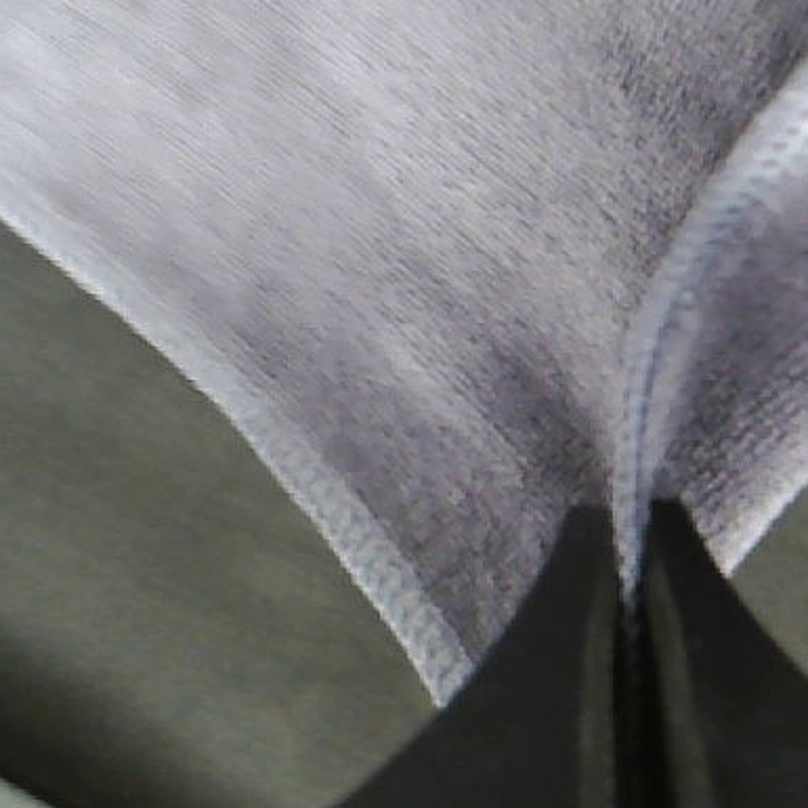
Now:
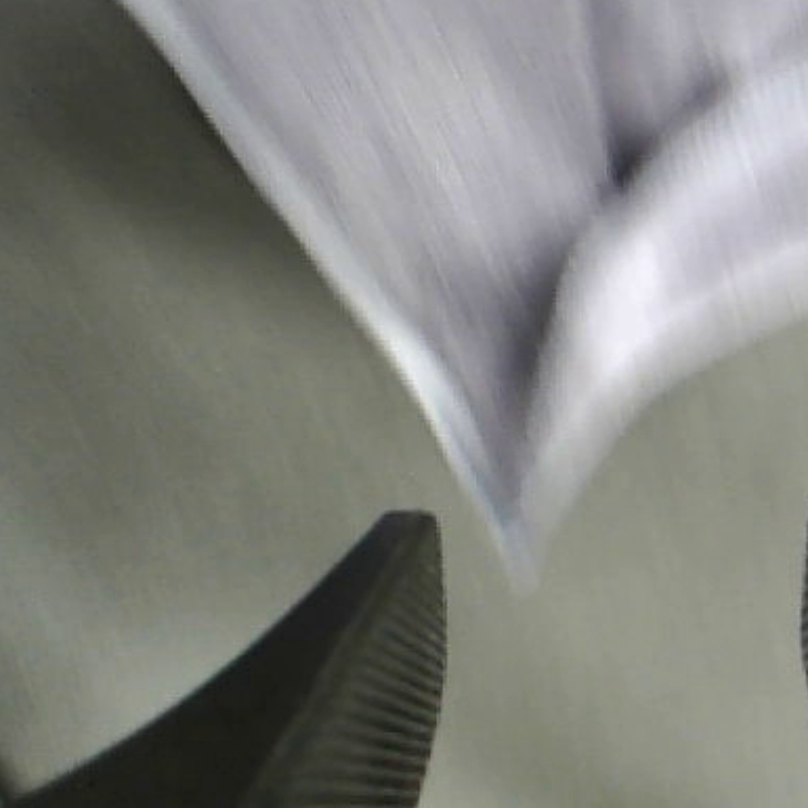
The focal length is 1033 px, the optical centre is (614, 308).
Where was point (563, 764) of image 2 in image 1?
out of view
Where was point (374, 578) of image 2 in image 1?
on the gripper
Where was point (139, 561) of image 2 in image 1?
out of view
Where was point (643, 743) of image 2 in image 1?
out of view
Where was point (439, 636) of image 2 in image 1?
on the gripper
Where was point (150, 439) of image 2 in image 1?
out of view
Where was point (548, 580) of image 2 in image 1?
out of view
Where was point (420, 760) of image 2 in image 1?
on the gripper
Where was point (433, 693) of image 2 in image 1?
on the gripper
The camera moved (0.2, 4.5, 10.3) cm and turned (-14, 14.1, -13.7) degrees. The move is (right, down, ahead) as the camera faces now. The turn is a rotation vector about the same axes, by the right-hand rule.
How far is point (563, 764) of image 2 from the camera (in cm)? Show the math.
In image 1: out of view, so can't triangulate
Depth by eye ≈ 23.4 cm
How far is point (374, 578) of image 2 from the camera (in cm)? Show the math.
In image 1: it moves with the camera, so can't triangulate
Depth by eye ≈ 9.8 cm
